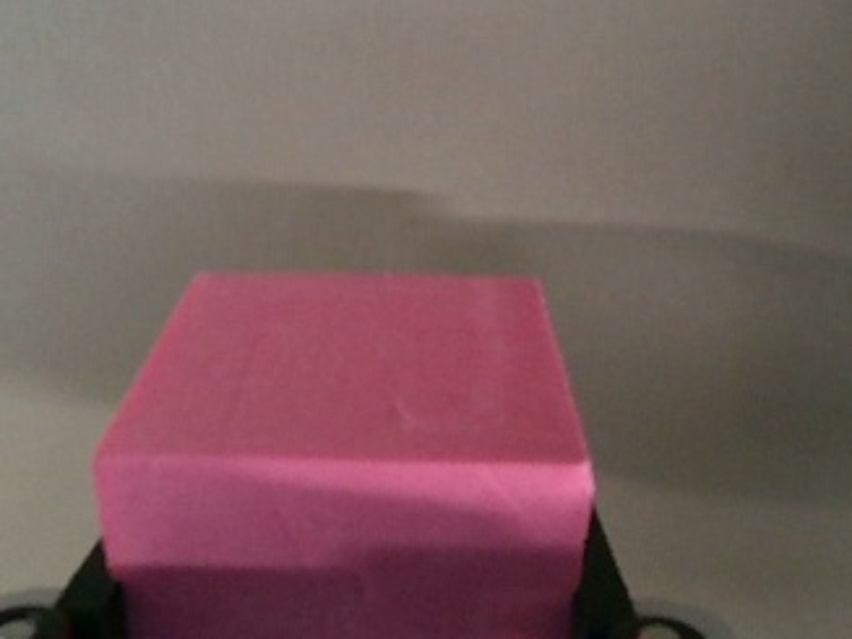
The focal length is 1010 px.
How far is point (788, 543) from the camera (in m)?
0.253
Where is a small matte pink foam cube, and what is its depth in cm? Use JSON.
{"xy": [345, 468], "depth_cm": 12.0}
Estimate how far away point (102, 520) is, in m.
0.125
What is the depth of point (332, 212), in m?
0.231
